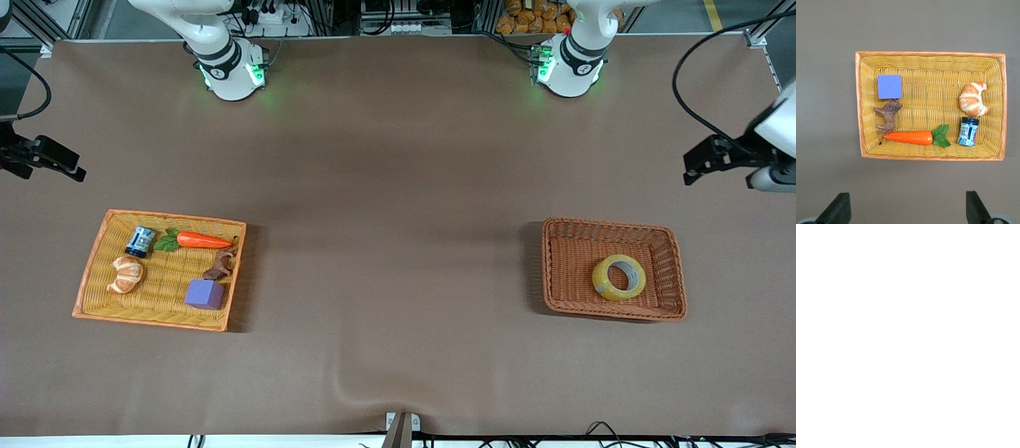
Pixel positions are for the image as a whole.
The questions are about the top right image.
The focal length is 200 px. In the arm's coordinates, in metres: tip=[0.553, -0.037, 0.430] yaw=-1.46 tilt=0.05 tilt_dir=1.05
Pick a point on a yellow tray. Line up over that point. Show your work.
Yellow tray: at (859, 102)
Going straight down, the gripper lands at: (922, 131)
Offset right in the image ≈ -0.164 m
Offset up in the image ≈ 0.085 m
Image right, in the arm's axes = (cos(yaw), sin(yaw)) = (cos(-1.46), sin(-1.46)) = (0.111, -0.994)
Image up, in the arm's axes = (-sin(yaw), cos(yaw)) = (0.994, 0.111)
Move = offset right * image right + offset up * image up = -0.164 * (0.111, -0.994) + 0.085 * (0.994, 0.111) = (0.066, 0.172) m
Goal = tip + move = (0.553, -0.037) + (0.066, 0.172) = (0.619, 0.135) m
Distance to move = sqrt(0.066^2 + 0.172^2) = 0.184 m
Lined up before the move (within 0.02 m)? 0.184 >= 0.02, so no
